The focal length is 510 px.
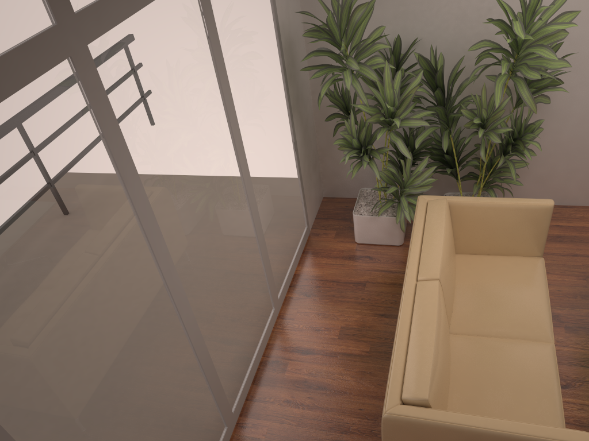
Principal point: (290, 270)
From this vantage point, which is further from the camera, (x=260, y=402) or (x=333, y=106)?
(x=333, y=106)

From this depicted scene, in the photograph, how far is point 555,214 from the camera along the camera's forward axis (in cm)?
439

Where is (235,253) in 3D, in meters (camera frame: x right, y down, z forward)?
(-0.34, -0.10, 3.08)

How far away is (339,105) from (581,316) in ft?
7.57

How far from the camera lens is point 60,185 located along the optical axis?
1663mm

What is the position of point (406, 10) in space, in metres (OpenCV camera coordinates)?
(0.86, -1.92, 3.75)

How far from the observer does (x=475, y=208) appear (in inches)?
134

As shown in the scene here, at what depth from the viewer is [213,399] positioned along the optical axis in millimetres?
2928

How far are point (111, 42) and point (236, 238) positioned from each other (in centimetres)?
141

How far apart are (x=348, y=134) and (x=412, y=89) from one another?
558 mm

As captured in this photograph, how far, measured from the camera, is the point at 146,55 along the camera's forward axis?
2.06m

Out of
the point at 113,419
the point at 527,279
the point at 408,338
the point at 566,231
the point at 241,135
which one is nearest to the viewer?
the point at 113,419

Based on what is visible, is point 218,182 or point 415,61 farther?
point 415,61

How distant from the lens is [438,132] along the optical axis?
170 inches

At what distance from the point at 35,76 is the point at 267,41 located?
6.88ft

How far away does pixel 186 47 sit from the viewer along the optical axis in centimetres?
235

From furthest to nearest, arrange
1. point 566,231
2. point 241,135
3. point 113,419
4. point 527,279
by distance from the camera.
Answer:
point 566,231 → point 527,279 → point 241,135 → point 113,419

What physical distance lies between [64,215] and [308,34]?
7.89 feet

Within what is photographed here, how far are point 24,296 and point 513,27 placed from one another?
288 cm

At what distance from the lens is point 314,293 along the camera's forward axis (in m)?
4.09

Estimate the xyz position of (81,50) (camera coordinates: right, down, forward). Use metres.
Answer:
(-0.70, -0.73, 1.70)

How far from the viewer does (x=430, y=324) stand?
2.61 m

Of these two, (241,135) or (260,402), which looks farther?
(260,402)
